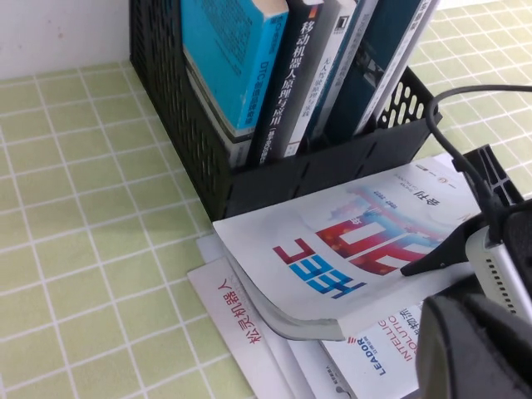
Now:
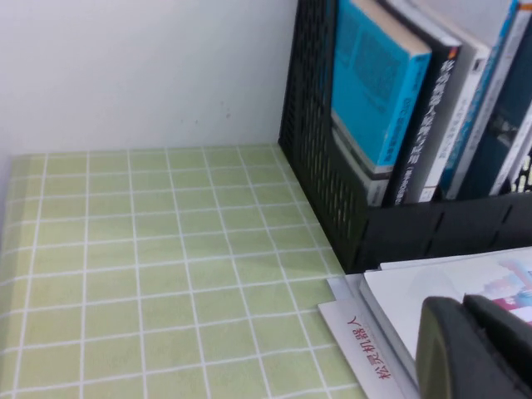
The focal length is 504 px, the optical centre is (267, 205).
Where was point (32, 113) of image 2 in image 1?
out of view
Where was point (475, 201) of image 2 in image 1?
[342, 147]
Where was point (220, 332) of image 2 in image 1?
[82, 326]
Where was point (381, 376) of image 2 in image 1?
[252, 341]
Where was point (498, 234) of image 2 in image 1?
[364, 168]
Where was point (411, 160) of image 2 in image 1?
[273, 122]
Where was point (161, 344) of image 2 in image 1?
[15, 353]
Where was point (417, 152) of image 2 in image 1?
[279, 114]
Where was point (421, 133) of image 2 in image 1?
[282, 96]
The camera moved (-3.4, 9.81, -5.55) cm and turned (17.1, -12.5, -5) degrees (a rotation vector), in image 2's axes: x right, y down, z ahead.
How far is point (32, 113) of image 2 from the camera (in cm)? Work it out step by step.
Match in image 1: out of view, so can't triangulate
Depth ≈ 59.3 cm
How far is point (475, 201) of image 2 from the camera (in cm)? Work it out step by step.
Match in image 1: (342, 147)
Lens distortion: small
Without the rotation = (342, 147) rotated by (-17.1, 12.5, 5) degrees = (461, 313)
Parallax in y = 313 − 201 = 112 px
Pixels from centre = 313 − 205 = 108 px
Depth = (focal length × move down − pixels from centre × move ahead) / parallax = (504 × 9.81 − 108 × (-5.55)) / 112 = (4944.24 − (-599.4)) / 112 = 5543.64 / 112 = 49.5 cm
